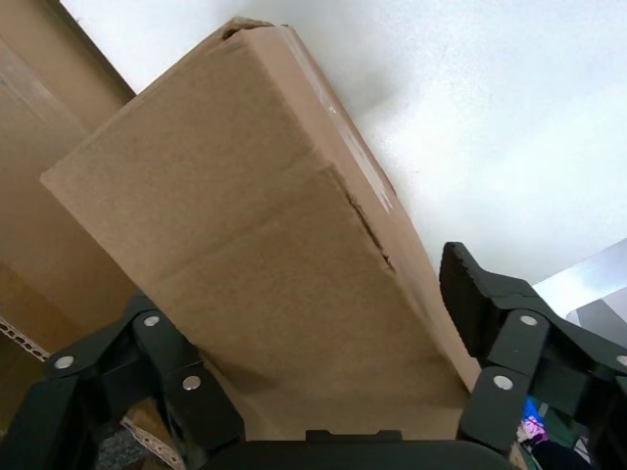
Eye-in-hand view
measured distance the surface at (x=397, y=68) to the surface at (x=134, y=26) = 6.1 inches.
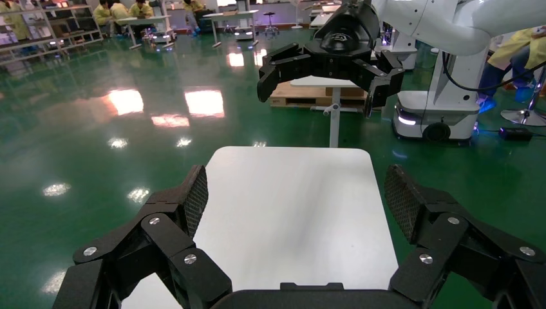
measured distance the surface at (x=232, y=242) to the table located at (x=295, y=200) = 8.4 inches.
